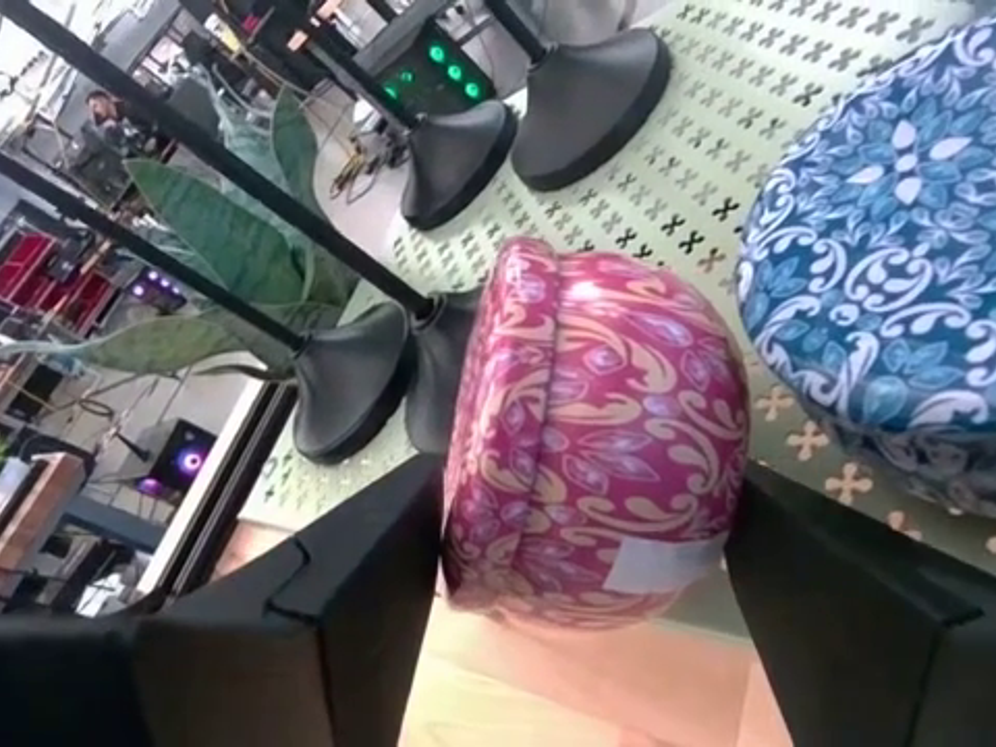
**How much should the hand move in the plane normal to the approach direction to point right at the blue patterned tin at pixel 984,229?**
Right by 1.6 inches and up by 1.7 inches

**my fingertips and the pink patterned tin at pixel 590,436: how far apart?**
1.2 inches

